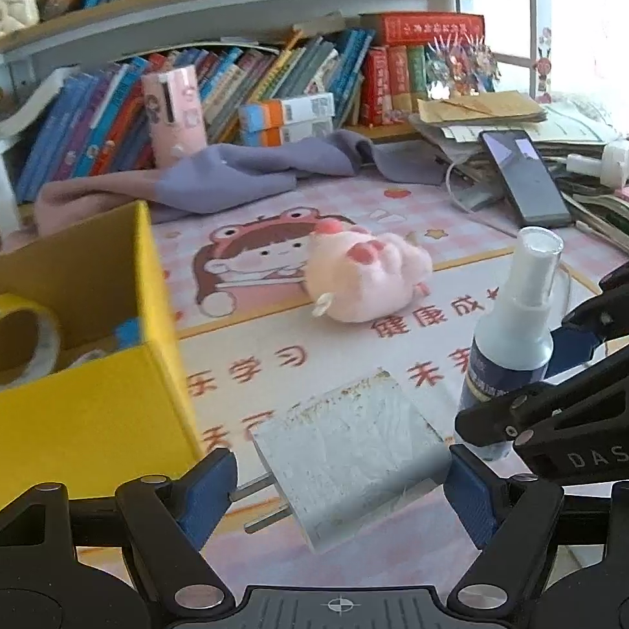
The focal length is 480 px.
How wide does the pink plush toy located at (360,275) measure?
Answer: ~7.0 centimetres
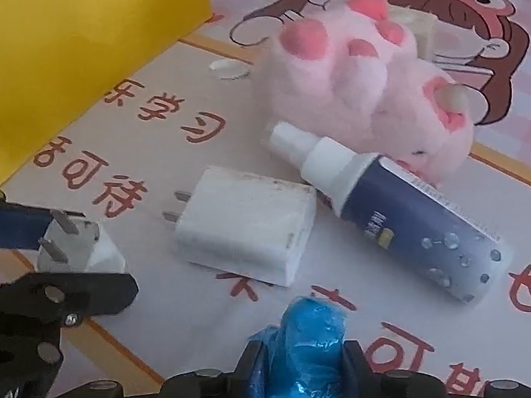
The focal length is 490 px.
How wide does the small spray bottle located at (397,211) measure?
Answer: ~3.1 centimetres
